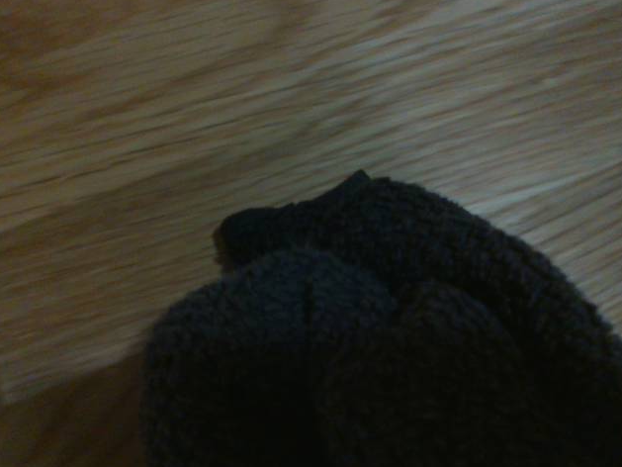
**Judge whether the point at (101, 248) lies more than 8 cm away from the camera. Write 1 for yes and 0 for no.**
1

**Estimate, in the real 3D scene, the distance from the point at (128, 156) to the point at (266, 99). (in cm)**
5 cm

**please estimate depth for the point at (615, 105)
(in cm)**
20 cm

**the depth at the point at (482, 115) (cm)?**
20 cm

